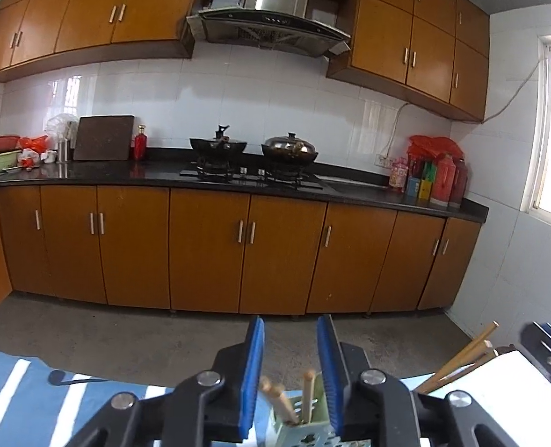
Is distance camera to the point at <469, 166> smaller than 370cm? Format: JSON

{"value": true}

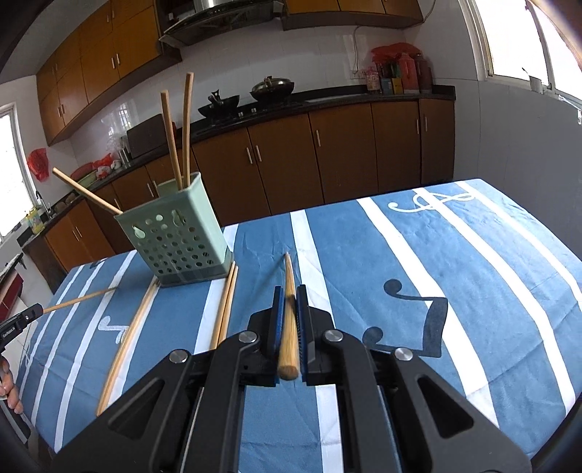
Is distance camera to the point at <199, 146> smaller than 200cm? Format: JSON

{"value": true}

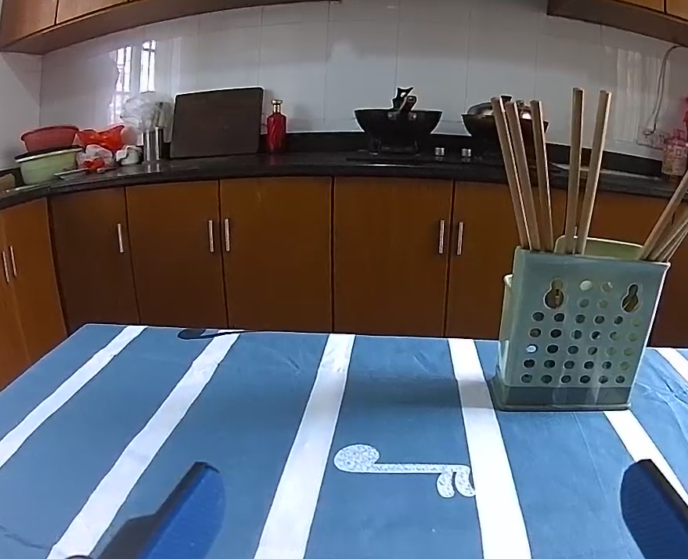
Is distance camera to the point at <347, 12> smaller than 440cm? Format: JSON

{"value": true}

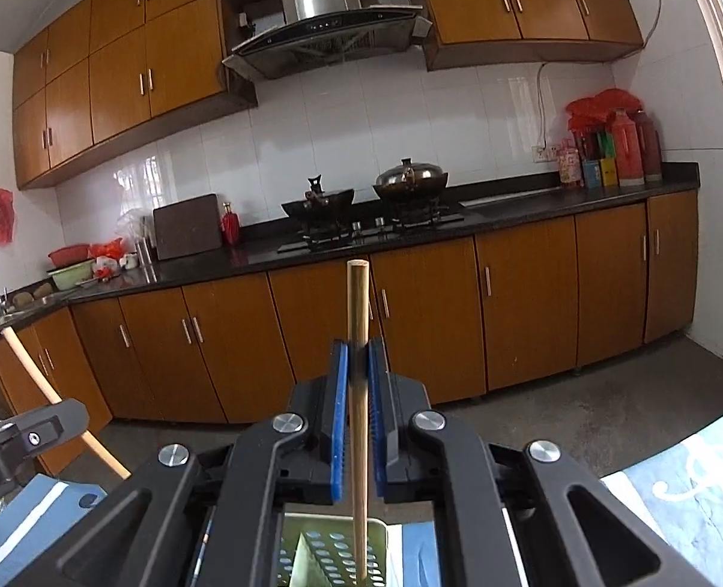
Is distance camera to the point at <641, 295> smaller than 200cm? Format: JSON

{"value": true}

